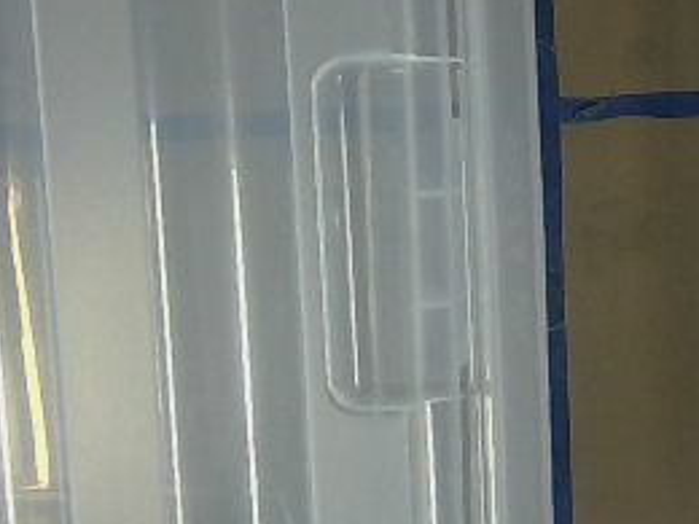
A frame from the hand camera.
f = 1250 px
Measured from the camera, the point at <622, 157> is 465 millimetres away.
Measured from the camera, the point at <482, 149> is 303 millimetres away.
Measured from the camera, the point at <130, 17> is 460 millimetres away.
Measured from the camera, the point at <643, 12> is 456 millimetres away.
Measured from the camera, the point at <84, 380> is 479 millimetres away.
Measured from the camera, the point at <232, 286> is 460 millimetres away.
